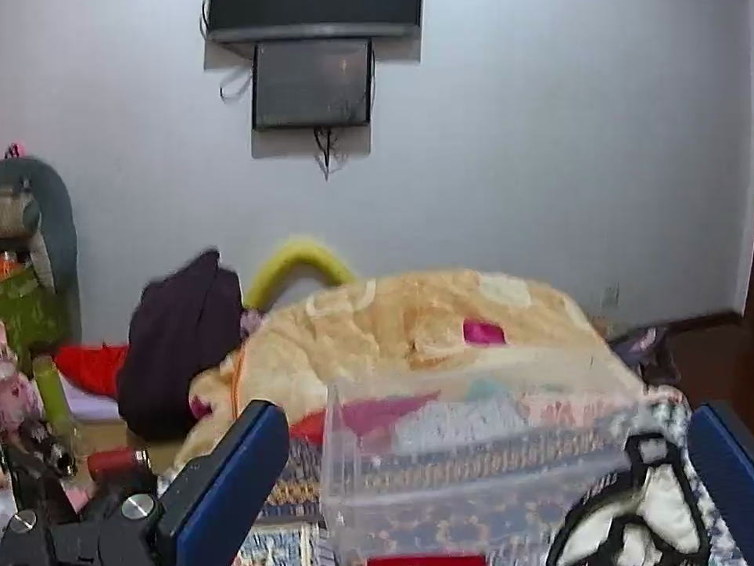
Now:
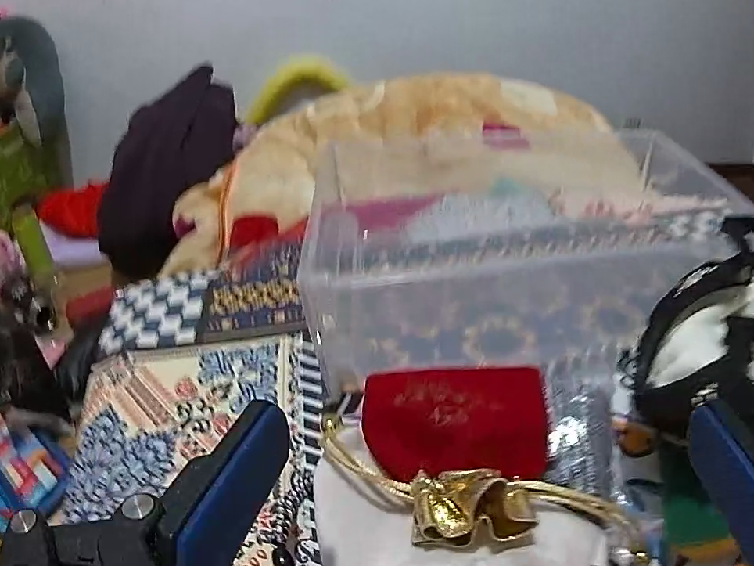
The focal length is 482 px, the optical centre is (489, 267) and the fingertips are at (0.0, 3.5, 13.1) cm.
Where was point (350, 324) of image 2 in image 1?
[355, 521]
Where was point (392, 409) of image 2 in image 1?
out of view
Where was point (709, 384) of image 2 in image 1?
out of view
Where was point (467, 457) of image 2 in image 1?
out of view
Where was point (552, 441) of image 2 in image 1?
out of view
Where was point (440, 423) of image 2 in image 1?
out of view
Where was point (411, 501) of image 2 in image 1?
out of view
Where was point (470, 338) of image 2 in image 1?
[442, 529]
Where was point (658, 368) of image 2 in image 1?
[563, 555]
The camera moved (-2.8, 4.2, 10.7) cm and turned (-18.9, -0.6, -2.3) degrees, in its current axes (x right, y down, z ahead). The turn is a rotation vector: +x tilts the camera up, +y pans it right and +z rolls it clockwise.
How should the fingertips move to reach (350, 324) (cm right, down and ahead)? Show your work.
In image 1: (355, 521)
Lens distortion: too large to triangulate
Estimated depth ≈ 20.4 cm
Right of the camera ≈ -6.1 cm
Down from the camera ≈ 2.5 cm
Offset = (right, down, depth) − fingertips = (-6.1, 2.5, 20.4) − (0.0, 3.5, 13.1) = (-6.1, -1.0, 7.3) cm
Is that point where the fingertips would close? no
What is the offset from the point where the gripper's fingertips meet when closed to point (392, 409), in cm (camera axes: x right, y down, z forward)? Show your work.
In image 1: out of view, so can't triangulate
Estimated depth ≈ 17.3 cm
Right of the camera ≈ -3.7 cm
Down from the camera ≈ 5.3 cm
Offset = (right, down, depth) − fingertips = (-3.7, 5.3, 17.3) − (0.0, 3.5, 13.1) = (-3.7, 1.8, 4.2) cm
Is that point where the fingertips would close? no
